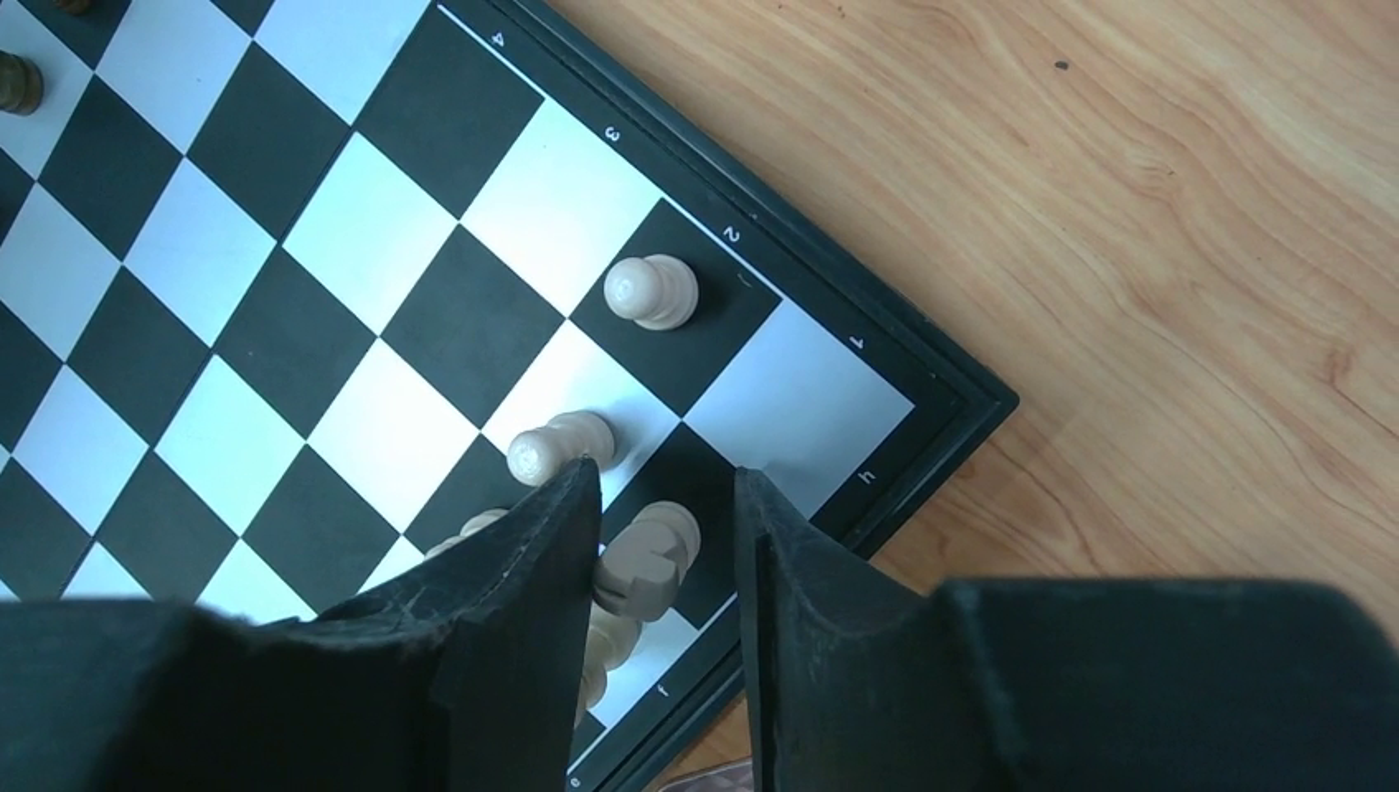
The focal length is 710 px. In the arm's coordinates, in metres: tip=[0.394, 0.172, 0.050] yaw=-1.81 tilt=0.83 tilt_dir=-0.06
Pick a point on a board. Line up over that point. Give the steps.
Board: pixel (332, 190)
Spot straight below the gripper: (677, 467)
Offset right in the image ≈ -0.087 m
Offset up in the image ≈ 0.067 m
Image right, in the arm's axes = (cos(yaw), sin(yaw)) = (cos(-1.81), sin(-1.81)) = (-0.237, -0.972)
Image up, in the arm's axes = (-sin(yaw), cos(yaw)) = (0.972, -0.237)
Move = offset right × image right + offset up × image up = -0.087 × (-0.237, -0.972) + 0.067 × (0.972, -0.237) = (0.086, 0.069) m
New position = tip + move = (0.394, 0.172) + (0.086, 0.069) = (0.480, 0.241) m
Length of the move = √(0.086² + 0.069²) = 0.110 m
Lined up before the move (within 0.02 m)? 0.110 ≥ 0.02, so no
